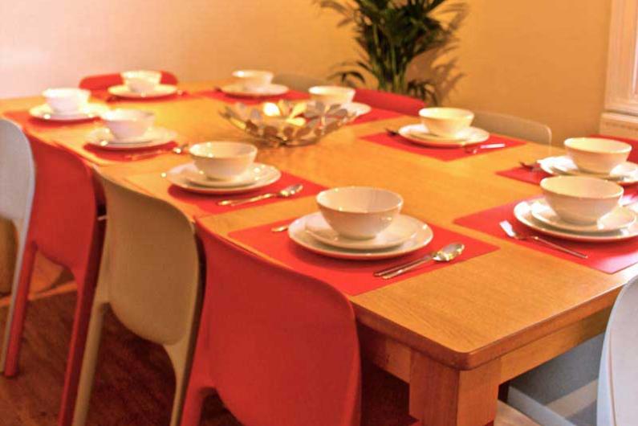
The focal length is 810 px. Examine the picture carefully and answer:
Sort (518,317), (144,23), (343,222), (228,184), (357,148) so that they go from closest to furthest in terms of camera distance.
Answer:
1. (518,317)
2. (343,222)
3. (228,184)
4. (357,148)
5. (144,23)

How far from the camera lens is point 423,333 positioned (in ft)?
3.78

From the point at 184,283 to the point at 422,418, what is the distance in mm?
620

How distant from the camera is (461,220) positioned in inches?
65.0

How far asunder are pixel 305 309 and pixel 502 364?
307mm

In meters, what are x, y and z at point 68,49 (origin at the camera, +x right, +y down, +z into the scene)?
(-1.19, -0.77, 3.83)

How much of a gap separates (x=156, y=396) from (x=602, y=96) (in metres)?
2.31

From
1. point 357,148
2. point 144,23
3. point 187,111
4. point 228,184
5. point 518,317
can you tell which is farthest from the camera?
point 144,23

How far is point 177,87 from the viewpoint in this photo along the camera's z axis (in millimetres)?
3414

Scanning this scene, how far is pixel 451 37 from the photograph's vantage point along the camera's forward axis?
428cm

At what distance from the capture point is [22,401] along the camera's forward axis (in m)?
2.44

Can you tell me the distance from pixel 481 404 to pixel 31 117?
206 centimetres

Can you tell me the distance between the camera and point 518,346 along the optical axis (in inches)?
45.6

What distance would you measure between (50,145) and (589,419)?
1431mm

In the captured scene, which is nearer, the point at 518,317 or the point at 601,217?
the point at 518,317

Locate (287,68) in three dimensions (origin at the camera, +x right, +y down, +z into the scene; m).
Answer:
(-0.18, -0.83, 4.64)

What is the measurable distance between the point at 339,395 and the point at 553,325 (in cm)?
34

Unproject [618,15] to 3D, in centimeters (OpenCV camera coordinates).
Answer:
(124, -82, 335)

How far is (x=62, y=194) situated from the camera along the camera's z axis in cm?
210

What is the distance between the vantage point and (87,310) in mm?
2129

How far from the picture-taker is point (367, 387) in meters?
1.55

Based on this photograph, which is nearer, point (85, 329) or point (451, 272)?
point (451, 272)

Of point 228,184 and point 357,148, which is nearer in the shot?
point 228,184
